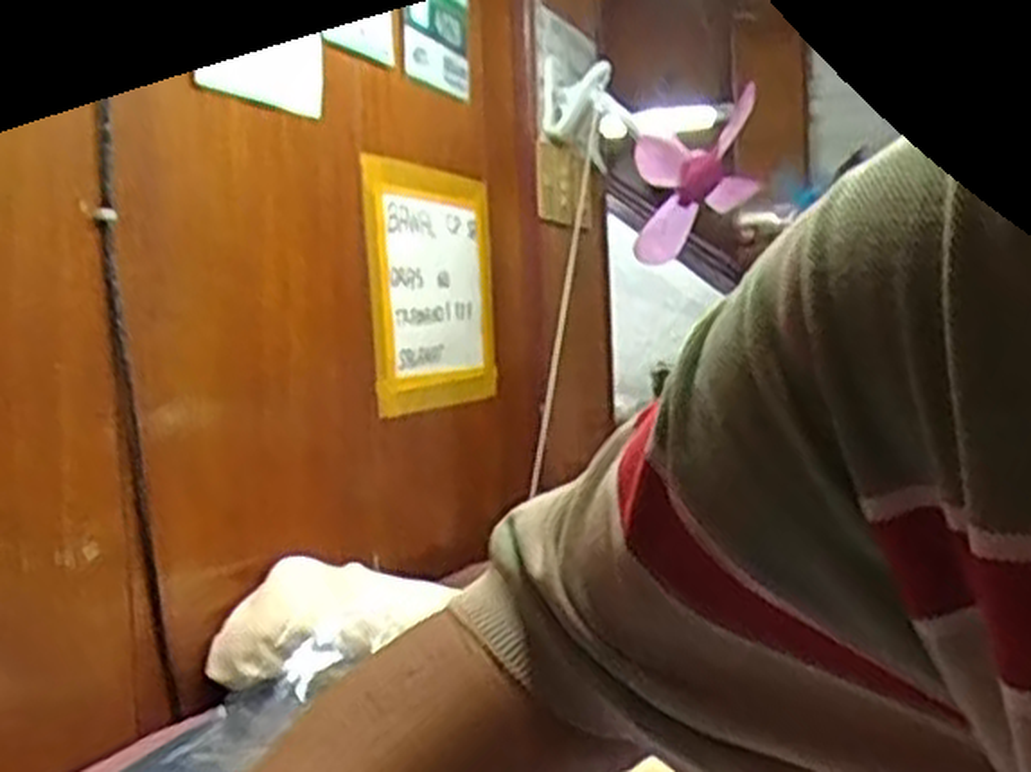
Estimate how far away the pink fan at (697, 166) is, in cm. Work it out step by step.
Opposite edges: (754, 84), (640, 261)
Real size ≈ 33.9 cm
Apparent size = √((754 − 640)² + (261 − 84)²) = 211 px
Focal length ≈ 1040 px
Distance from the camera = focal length × real size ÷ apparent size = 1040 × 33.9 ÷ 211 = 167.1 cm
